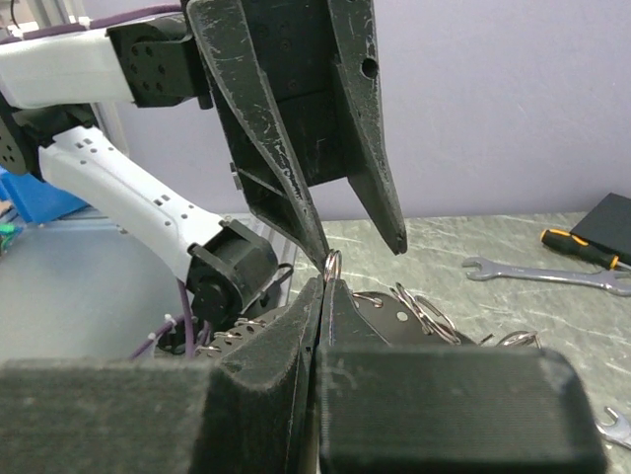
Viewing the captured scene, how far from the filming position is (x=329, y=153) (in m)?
0.223

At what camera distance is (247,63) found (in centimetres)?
17.8

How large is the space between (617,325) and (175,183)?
69.0 centimetres

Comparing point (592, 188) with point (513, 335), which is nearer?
point (513, 335)

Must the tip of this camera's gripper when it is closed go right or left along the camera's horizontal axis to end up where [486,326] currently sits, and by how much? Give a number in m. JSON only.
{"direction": "right", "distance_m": 0.203}

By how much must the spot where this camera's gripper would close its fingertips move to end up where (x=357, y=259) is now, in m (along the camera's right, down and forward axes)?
(0.059, 0.015, 0.489)

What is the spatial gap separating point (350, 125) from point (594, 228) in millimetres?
576

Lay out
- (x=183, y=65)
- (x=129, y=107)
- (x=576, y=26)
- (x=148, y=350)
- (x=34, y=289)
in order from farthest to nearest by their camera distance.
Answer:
(x=129, y=107) > (x=34, y=289) > (x=576, y=26) > (x=148, y=350) > (x=183, y=65)

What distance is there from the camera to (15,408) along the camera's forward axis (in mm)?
33

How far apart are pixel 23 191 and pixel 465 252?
0.741 meters

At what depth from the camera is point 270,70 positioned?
0.638ft

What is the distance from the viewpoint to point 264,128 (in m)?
0.178

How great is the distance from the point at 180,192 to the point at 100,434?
77.6 centimetres

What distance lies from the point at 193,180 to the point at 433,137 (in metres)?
0.409

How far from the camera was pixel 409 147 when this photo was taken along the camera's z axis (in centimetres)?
67.3

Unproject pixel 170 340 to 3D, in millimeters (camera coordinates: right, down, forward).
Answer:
(-173, 123, 525)

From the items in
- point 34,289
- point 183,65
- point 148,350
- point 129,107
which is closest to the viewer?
point 183,65

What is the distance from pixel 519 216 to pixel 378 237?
24.2cm

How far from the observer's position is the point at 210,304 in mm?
432

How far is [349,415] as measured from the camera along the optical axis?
3.1 cm

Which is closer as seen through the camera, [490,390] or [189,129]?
[490,390]

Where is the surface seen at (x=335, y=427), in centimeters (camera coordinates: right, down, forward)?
(0.1, 1.3, 3.0)

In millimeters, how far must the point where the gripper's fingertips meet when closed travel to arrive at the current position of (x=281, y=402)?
102

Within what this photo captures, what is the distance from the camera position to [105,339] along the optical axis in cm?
54.6

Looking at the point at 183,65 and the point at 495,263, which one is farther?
the point at 495,263

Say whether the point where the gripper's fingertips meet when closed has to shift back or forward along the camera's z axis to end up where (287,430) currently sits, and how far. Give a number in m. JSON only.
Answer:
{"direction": "back", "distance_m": 0.095}

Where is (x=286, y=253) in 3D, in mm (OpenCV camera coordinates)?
(-44, 25, 670)
